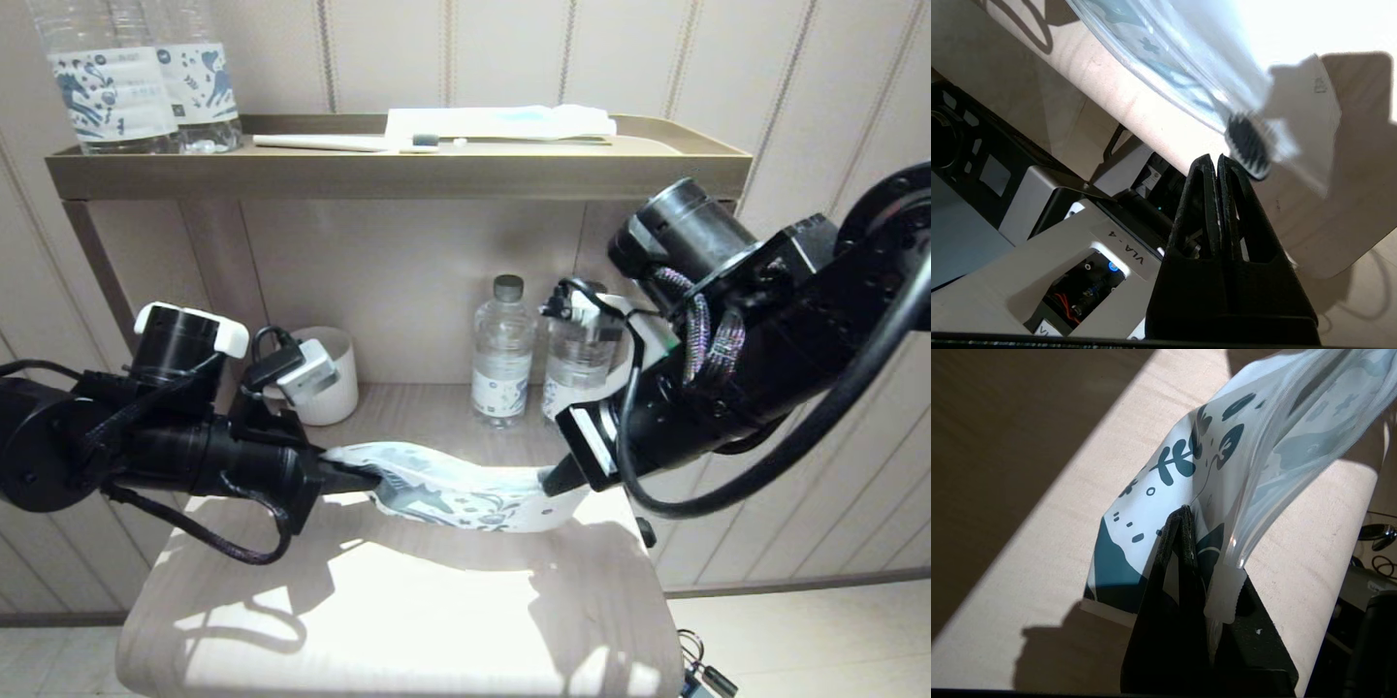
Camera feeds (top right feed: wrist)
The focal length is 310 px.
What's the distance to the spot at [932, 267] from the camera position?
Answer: 107.7 cm.
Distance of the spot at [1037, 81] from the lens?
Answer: 137.5 cm.
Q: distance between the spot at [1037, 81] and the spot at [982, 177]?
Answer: 96.1 cm.
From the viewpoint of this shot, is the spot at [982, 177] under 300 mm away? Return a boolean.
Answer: False
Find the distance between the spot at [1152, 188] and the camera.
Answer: 96.6 cm.
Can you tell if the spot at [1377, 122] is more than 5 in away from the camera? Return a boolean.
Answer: True
